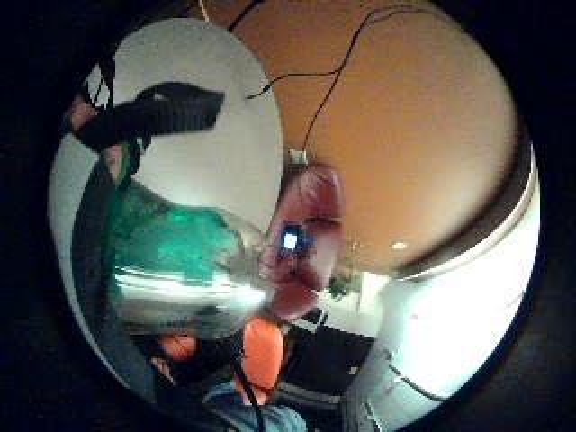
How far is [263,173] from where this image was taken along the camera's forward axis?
515mm

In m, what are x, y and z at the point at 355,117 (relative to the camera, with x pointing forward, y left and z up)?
(0.489, -0.275, 0.395)

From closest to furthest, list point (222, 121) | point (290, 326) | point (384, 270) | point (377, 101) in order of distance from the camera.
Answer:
point (222, 121)
point (377, 101)
point (384, 270)
point (290, 326)

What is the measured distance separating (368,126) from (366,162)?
0.700ft

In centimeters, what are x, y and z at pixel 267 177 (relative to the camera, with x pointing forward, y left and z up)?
(54.4, 10.3, 12.7)

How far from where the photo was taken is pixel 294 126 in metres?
0.66

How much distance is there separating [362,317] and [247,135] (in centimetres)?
423.1

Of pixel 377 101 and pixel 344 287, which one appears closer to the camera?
pixel 377 101

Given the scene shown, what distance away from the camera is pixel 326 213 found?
112.7 centimetres

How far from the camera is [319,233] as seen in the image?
43.41 inches

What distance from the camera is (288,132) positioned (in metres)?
0.70

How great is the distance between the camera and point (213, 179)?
32.1cm

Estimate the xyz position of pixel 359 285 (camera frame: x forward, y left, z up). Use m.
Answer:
(2.882, -1.659, -1.924)

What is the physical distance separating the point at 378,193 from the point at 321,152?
1.520ft

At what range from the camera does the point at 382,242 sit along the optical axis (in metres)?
1.28

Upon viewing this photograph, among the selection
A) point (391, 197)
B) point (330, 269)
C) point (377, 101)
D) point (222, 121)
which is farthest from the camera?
point (330, 269)

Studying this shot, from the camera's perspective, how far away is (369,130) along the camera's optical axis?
1.663ft

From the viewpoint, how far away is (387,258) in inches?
62.26

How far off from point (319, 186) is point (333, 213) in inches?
13.71

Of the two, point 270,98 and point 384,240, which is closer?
point 270,98

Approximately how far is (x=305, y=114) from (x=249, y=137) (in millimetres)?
354

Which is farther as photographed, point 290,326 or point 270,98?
point 290,326

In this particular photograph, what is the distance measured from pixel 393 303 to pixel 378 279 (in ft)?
2.38
